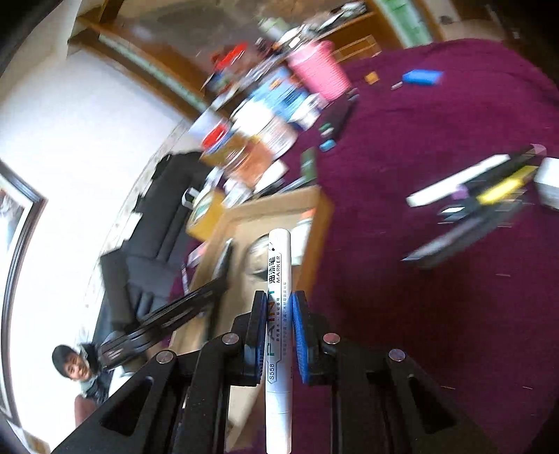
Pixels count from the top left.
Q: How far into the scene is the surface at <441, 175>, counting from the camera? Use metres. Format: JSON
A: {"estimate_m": 0.170}
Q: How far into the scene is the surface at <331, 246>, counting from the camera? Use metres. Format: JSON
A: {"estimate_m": 0.232}
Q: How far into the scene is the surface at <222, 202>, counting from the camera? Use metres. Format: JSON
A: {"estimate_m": 0.408}
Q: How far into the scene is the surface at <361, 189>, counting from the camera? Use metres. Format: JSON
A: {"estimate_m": 0.239}
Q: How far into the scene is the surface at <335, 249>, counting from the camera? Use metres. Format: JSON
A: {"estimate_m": 0.226}
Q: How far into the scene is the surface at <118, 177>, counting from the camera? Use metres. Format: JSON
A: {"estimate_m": 1.181}
